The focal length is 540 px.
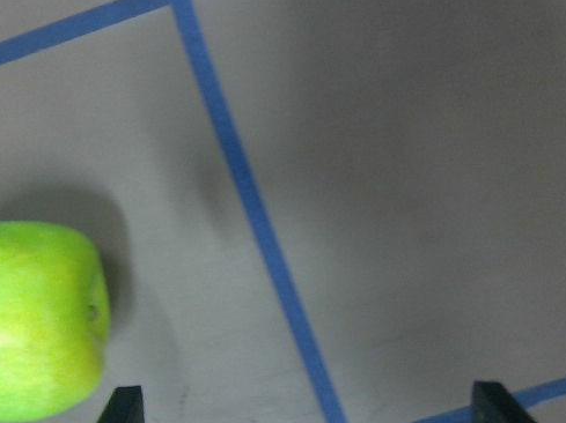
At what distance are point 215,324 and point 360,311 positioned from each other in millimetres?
70

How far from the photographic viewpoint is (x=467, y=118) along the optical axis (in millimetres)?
246

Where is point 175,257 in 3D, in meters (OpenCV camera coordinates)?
(-0.052, 0.022, 0.255)

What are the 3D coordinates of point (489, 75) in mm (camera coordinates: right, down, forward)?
(92, -61, 243)

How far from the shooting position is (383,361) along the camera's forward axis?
0.263m

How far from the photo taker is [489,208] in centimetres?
25.2

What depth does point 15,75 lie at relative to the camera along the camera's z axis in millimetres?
242

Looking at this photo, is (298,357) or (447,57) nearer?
(447,57)

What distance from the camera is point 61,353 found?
0.203 meters

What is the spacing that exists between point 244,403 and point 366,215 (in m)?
0.111

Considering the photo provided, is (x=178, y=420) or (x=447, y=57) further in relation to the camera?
(x=178, y=420)

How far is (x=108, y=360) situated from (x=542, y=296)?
0.693 ft

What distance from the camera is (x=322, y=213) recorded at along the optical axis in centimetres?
25.2

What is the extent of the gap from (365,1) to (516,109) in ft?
0.275

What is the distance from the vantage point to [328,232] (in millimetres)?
254

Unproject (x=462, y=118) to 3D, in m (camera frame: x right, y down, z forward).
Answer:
(0.081, -0.042, 0.246)

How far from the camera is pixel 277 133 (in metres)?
0.247

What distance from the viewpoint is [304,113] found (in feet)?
0.805

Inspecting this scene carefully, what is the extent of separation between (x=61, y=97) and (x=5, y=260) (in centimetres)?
8.2

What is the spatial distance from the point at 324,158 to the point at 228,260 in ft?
0.217
